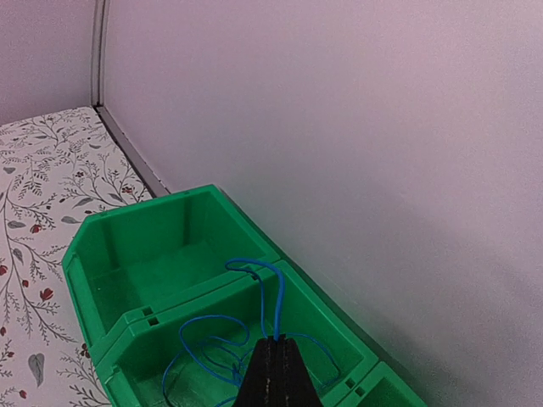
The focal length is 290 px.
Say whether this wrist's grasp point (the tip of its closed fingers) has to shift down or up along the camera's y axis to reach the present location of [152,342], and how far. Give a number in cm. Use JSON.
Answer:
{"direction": "down", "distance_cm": 4.9}

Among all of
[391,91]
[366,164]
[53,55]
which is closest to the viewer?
[391,91]

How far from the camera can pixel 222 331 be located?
24.6cm

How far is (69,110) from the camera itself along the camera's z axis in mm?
540

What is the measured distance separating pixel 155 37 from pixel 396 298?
43.8 centimetres

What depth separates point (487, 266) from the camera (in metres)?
0.14

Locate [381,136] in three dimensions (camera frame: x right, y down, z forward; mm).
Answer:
(70, -42, 175)

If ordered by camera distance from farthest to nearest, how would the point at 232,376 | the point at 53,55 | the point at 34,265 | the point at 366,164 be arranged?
the point at 53,55 > the point at 34,265 > the point at 232,376 > the point at 366,164

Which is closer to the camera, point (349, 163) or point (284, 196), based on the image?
point (349, 163)

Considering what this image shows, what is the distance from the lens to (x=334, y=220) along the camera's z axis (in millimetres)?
221

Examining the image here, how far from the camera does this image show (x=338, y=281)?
0.769ft

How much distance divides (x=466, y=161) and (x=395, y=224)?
65 millimetres

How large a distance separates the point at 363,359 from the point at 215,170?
9.62 inches

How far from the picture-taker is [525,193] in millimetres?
116

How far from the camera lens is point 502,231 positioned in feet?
0.43

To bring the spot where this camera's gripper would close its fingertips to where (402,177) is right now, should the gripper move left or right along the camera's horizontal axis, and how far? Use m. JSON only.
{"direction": "right", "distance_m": 0.082}

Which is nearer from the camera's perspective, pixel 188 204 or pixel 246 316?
pixel 246 316

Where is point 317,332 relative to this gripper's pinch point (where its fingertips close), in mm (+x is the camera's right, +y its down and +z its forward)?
(36, 57, 129)

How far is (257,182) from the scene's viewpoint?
0.28 m

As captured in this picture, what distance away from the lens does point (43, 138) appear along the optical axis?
43.2 centimetres

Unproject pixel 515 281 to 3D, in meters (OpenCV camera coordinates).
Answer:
(0.147, 0.049, 0.128)

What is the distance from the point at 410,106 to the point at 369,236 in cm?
9.7

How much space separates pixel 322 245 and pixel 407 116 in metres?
0.12

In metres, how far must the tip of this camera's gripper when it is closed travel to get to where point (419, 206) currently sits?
0.13

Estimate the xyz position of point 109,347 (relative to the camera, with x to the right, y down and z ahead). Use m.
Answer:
(-0.117, 0.104, 0.167)

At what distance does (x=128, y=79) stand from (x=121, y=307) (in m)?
0.41

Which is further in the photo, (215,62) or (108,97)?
(108,97)
